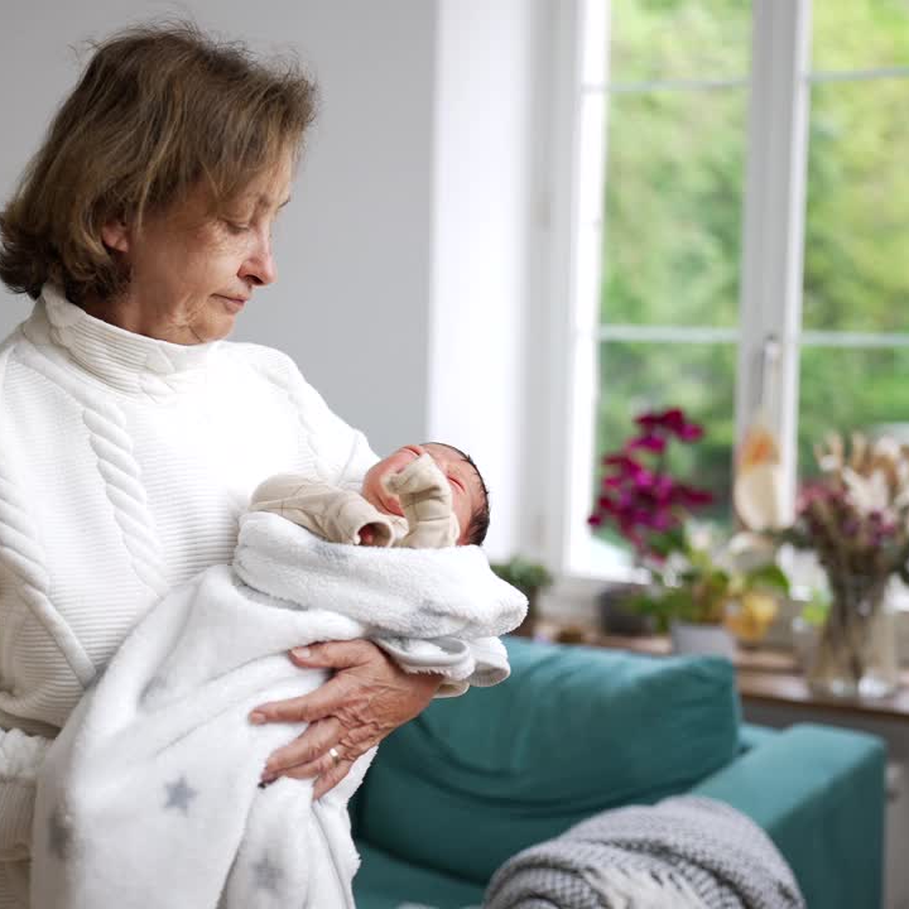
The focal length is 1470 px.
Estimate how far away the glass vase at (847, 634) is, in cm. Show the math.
Opposite edges: (835, 583), (835, 698)
Real size ≈ 23.7 cm
Size in pixels = 698 − 583 = 115 px
Depth = focal length × real size ÷ size in pixels = 1470 × 23.7 ÷ 115 = 302.9 cm
